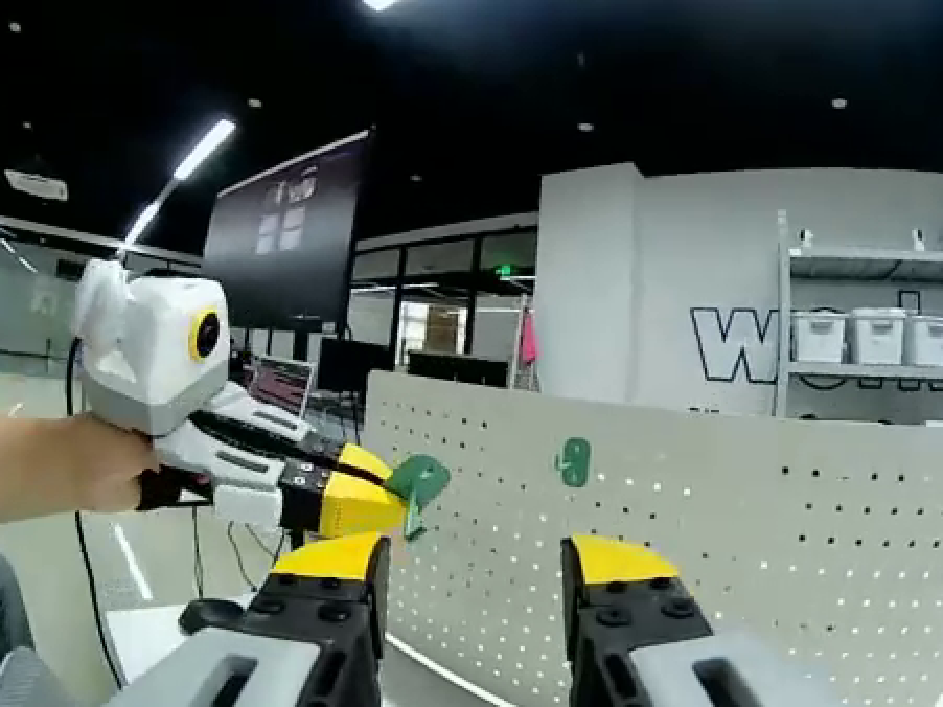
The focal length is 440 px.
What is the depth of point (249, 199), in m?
0.885
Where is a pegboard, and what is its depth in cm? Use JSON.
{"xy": [793, 494], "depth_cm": 24.5}
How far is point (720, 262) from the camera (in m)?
2.510
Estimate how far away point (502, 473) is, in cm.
41.1
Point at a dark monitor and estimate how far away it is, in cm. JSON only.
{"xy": [348, 360], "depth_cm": 303.4}
